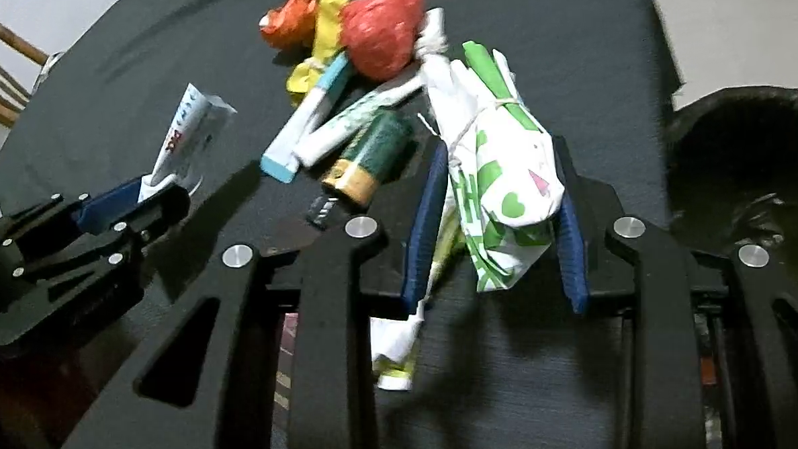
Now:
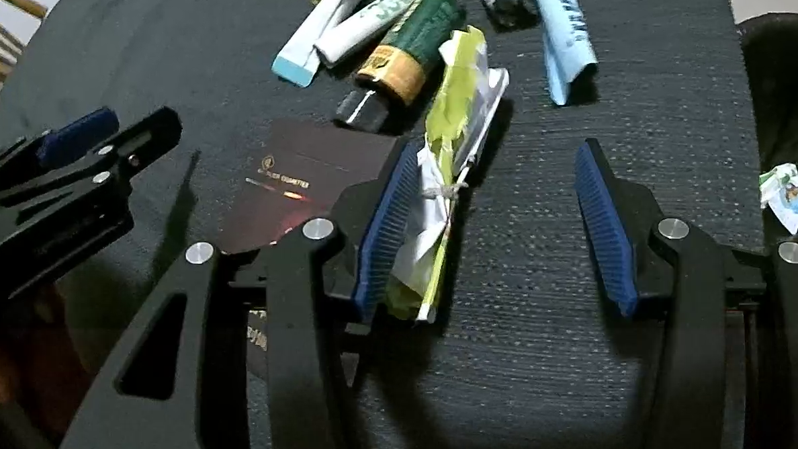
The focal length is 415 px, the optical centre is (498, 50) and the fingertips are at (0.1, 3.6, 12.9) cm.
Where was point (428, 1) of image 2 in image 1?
[379, 120]
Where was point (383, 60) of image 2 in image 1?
[340, 171]
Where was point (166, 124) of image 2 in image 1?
[175, 201]
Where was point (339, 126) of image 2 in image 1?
[311, 223]
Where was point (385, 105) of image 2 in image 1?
[345, 209]
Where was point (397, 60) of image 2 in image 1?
[352, 172]
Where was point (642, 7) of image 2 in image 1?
[574, 119]
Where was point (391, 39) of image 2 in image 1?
[348, 153]
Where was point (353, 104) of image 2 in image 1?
[319, 207]
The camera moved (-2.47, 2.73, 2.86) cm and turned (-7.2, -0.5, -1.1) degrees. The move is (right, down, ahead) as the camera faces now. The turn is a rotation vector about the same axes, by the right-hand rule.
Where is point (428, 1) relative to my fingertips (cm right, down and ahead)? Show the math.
Match in image 1: (379, 120)
Lens distortion: small
Without the rotation = (379, 120) rotated by (7.2, 0.5, 1.1) degrees = (384, 65)
Parallax in y = 65 - 1 = 64 px
Pixels from centre = 65 - 50 = 15 px
Depth = (focal length * move down - pixels from centre * move ahead) / parallax = (415 * 2.73 - 15 * 2.86) / 64 = (1132.95 - 42.9) / 64 = 1090.05 / 64 = 17.0 cm
Right of the camera = (x - centre x) * depth / focal length = (428 - 498) * 17.0 / 415 = -2.9 cm
Down from the camera = (y - centre y) * depth / focal length = (1 - 50) * 17.0 / 415 = -2.0 cm
From the fingertips = (right, down, depth) - fingertips = (-2.9, -2.0, 17.0) - (0.1, 3.6, 12.9) = (-3.0, -5.6, 4.1) cm
If I closed now, would that point be between the fingertips? no
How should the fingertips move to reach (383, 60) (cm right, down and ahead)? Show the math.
Match in image 1: (340, 171)
Lens distortion: too large to triangulate
Depth ≈ 14.4 cm
Right of the camera = (x - centre x) * depth / focal length = (383 - 498) * 14.4 / 415 = -4.0 cm
Down from the camera = (y - centre y) * depth / focal length = (60 - 50) * 14.4 / 415 = 0.3 cm
From the fingertips = (right, down, depth) - fingertips = (-4.0, 0.3, 14.4) - (0.1, 3.6, 12.9) = (-4.1, -3.3, 1.5) cm
If I closed now, would that point be between the fingertips? no
